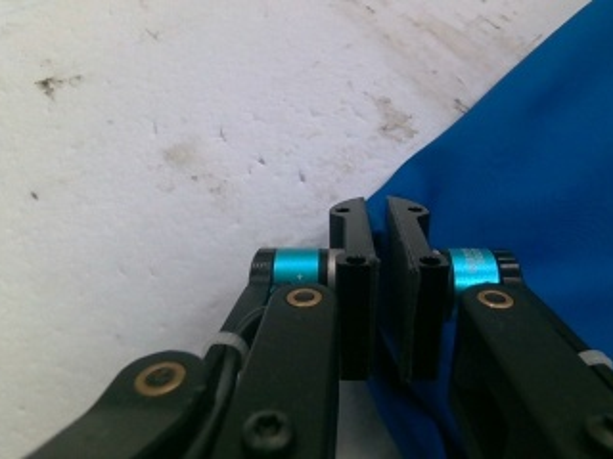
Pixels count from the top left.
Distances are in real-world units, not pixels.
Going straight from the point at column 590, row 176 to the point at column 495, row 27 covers 4 inches.
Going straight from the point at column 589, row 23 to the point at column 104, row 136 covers 8 inches.
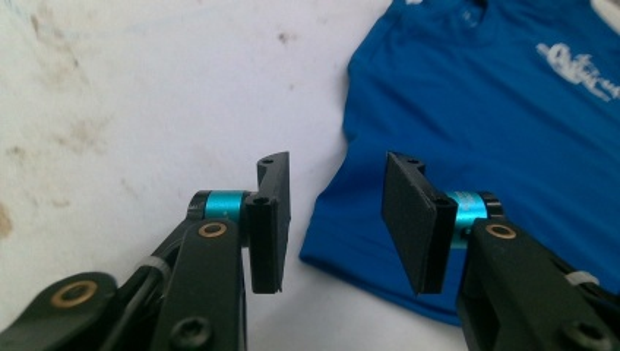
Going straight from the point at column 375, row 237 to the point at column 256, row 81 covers 4 inches.
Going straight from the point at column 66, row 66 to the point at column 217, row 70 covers 3 inches.
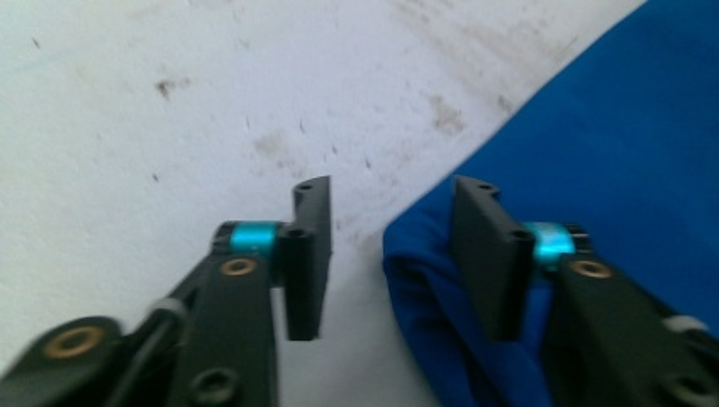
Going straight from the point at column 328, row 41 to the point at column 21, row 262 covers 6 inches.
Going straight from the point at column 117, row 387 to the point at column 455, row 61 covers 7 inches.
